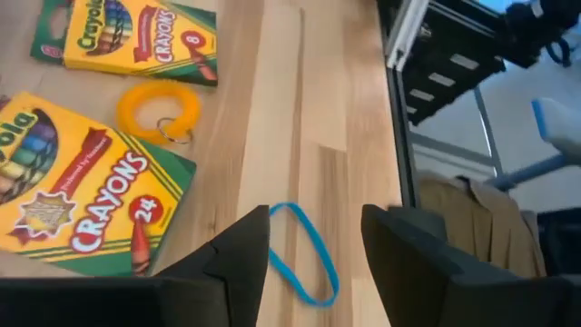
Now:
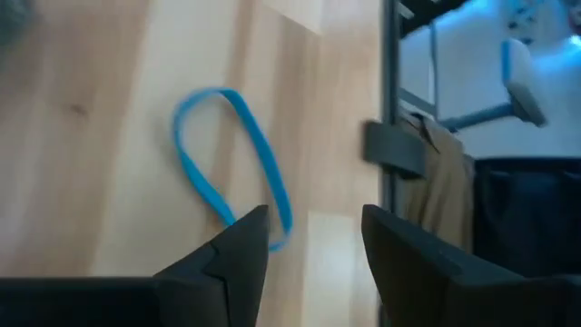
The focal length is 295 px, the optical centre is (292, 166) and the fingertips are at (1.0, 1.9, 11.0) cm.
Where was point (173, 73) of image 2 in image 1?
[258, 198]
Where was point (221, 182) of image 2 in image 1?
[291, 262]
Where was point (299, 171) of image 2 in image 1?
[340, 247]
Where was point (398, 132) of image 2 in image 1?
[419, 211]
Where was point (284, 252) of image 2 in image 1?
[336, 306]
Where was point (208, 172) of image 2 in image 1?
[282, 257]
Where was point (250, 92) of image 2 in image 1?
[303, 201]
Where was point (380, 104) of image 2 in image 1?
[400, 190]
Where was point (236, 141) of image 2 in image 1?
[298, 235]
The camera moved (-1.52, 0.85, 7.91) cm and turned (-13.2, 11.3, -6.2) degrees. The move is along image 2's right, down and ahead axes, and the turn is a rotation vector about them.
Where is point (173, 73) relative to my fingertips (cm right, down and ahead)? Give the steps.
Same point in image 1: (258, 198)
Lens distortion: small
Without the rotation = (258, 198) rotated by (13.2, -11.3, 6.2) degrees = (197, 122)
Parallax in y = 122 - 73 = 49 px
Pixels from centre = 122 - 166 = -44 px
Depth = (focal length * move down - pixels from centre * move ahead) / parallax = (295 * 0.85 - (-44) * 7.91) / 49 = (250.75 - (-348.04)) / 49 = 598.79 / 49 = 12.2 cm
Right of the camera = (x - centre x) * depth / focal length = (173 - 292) * 12.2 / 295 = -4.9 cm
Down from the camera = (y - centre y) * depth / focal length = (73 - 166) * 12.2 / 295 = -3.8 cm
From the fingertips = (right, down, depth) - fingertips = (-4.9, -3.8, 12.2) - (1.0, 1.9, 11.0) = (-5.9, -5.7, 1.2) cm
Would closing now pinch that exact spot? no
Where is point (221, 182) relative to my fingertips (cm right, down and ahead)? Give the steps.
Same point in image 1: (291, 262)
Lens distortion: small
Without the rotation = (291, 262) rotated by (13.2, -11.3, 6.2) degrees = (227, 188)
Parallax in x = 227 - 221 = 6 px, too small to triangulate
Depth ~ 12.5 cm
Right of the camera = (x - centre x) * depth / focal length = (221 - 292) * 12.5 / 295 = -3.0 cm
Down from the camera = (y - centre y) * depth / focal length = (182 - 166) * 12.5 / 295 = 0.7 cm
From the fingertips = (right, down, depth) - fingertips = (-3.0, 0.7, 12.5) - (1.0, 1.9, 11.0) = (-4.0, -1.2, 1.5) cm
Would closing now pinch that exact spot? no
